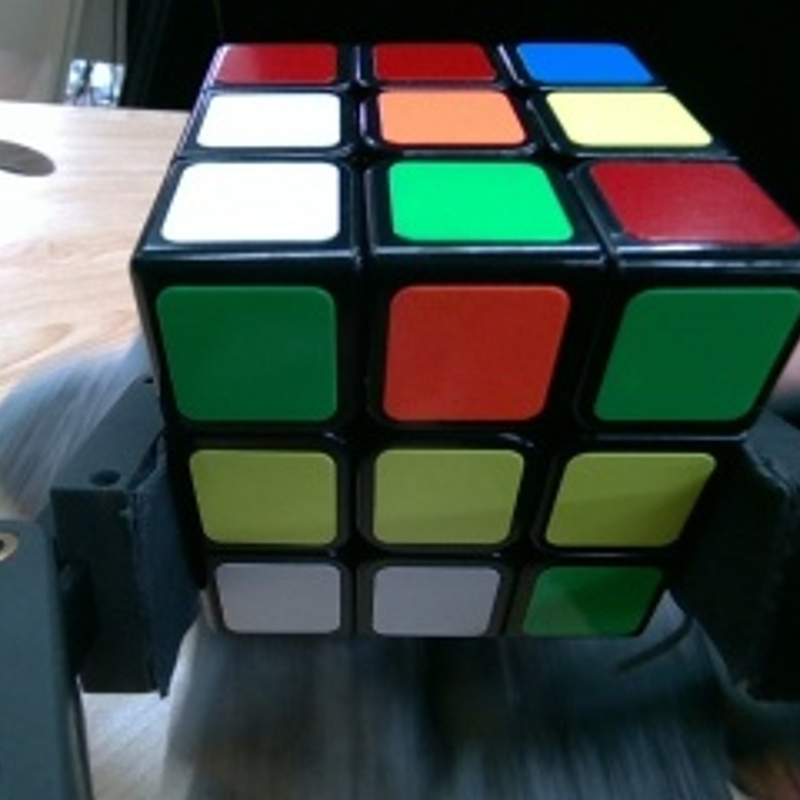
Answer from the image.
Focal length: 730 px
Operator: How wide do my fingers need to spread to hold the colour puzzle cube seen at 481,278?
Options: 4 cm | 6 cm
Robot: 6 cm
